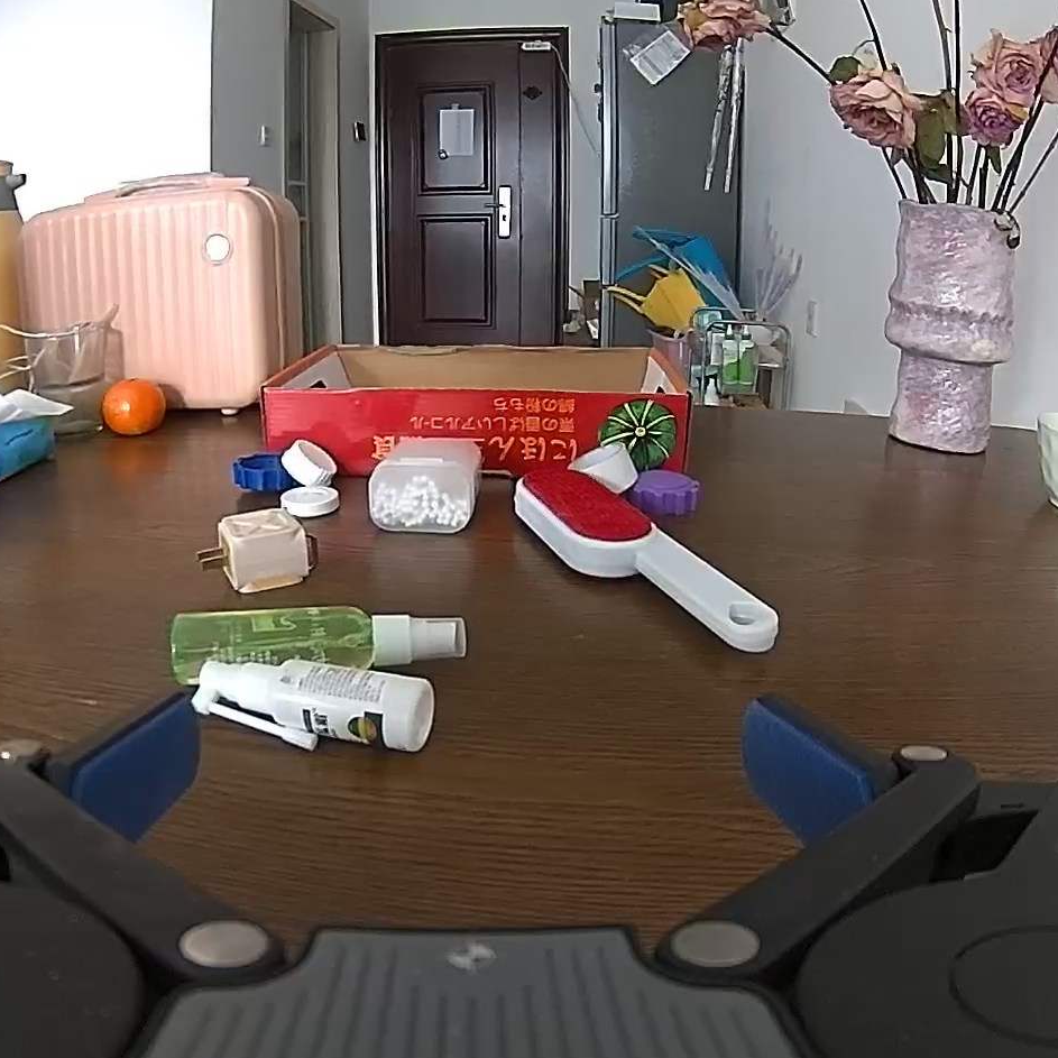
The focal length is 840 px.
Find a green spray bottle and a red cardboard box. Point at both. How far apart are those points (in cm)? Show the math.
Green spray bottle: at (337, 632), depth ≈ 35.4 cm
Red cardboard box: at (530, 404), depth ≈ 61.4 cm
Gap across the image ≈ 16.3 cm
Depth gap = 61.4 − 35.4 = 26.0 cm
Total distance = √(gap across the image² + depth gap²) = √(16.3² + 26.0²) = 30.7 cm
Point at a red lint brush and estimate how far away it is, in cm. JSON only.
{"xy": [580, 521], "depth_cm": 47.5}
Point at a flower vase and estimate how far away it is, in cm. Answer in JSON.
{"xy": [948, 328], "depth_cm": 68.6}
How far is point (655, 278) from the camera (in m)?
2.963
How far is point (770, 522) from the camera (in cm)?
55.2
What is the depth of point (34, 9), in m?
2.676
